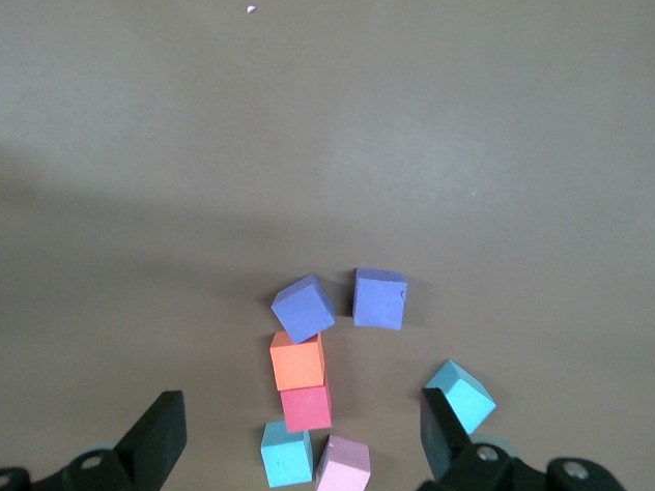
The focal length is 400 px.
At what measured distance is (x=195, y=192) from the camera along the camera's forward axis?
0.54 m

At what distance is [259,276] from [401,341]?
0.715 feet

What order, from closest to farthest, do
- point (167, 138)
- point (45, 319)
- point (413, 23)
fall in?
1. point (413, 23)
2. point (167, 138)
3. point (45, 319)

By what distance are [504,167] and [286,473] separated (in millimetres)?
497

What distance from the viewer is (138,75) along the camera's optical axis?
51.9 cm

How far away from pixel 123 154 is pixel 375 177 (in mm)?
337

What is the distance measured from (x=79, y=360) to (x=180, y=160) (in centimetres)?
33.1

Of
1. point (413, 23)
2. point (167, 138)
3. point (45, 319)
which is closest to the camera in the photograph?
point (413, 23)

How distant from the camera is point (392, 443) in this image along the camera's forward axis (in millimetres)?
582

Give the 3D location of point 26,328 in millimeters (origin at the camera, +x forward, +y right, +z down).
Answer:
(576, -435, 121)

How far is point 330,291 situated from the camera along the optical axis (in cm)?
55.4

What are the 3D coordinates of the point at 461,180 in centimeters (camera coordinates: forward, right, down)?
(52.3, 17.6, -8.5)

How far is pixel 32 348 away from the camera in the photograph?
1.904 feet

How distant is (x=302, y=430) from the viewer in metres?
0.52

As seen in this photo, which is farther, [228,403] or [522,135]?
[228,403]

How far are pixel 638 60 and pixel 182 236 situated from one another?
627 millimetres

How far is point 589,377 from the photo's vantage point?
0.55 meters

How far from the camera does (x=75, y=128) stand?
53.2 cm

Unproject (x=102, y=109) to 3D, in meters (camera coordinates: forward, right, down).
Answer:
(0.527, -0.297, -0.180)

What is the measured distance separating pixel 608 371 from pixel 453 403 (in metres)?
0.24

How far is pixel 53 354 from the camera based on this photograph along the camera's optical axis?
0.58 metres

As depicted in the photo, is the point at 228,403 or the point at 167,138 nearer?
the point at 167,138
